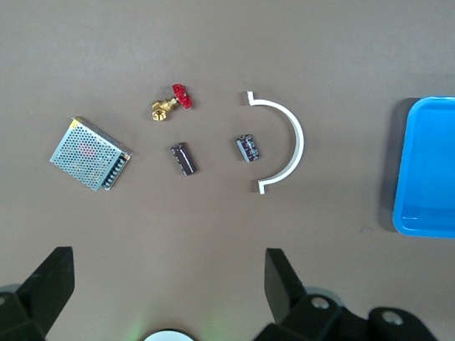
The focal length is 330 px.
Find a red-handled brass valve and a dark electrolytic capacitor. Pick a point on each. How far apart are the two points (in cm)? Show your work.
Red-handled brass valve: at (162, 106), depth ≈ 60.2 cm
Dark electrolytic capacitor: at (180, 152), depth ≈ 62.1 cm
Difference across the image ≈ 9.1 cm
Depth difference = 62.1 − 60.2 = 1.9 cm
Straight-line distance = √(difference across the image² + depth difference²) = √(9.1² + 1.9²) = 9.3 cm
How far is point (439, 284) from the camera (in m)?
0.659
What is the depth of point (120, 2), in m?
0.605
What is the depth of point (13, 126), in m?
0.658
